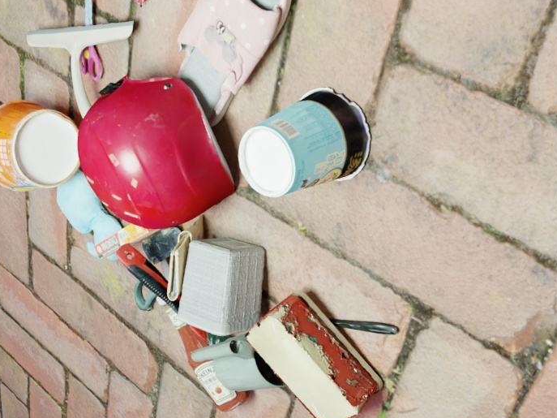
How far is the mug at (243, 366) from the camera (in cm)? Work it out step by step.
Edges: (191, 353), (284, 385)
True size ~ 13.7 cm
Apparent size = sqrt((284 - 191)**2 + (385 - 353)**2) = 98 px
Focal length ~ 740 px
Distance from the camera = focal length * true size / apparent size = 740 * 13.7 / 98 = 103.4 cm
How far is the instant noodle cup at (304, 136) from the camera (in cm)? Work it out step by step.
Edges: (238, 157), (368, 125)
True size ~ 14.9 cm
Apparent size = sqrt((368 - 238)**2 + (157 - 125)**2) = 134 px
Distance from the camera = focal length * true size / apparent size = 740 * 14.9 / 134 = 82.3 cm
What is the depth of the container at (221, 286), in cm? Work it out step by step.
Edges: (221, 238), (221, 335)
True size ~ 13.4 cm
Apparent size = 335 - 238 = 97 px
Distance from the camera = focal length * true size / apparent size = 740 * 13.4 / 97 = 102.2 cm
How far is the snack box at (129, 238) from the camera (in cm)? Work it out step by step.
Edges: (98, 257), (156, 229)
True size ~ 9.9 cm
Apparent size = sqrt((156 - 98)**2 + (257 - 229)**2) = 64 px
Distance from the camera = focal length * true size / apparent size = 740 * 9.9 / 64 = 114.5 cm
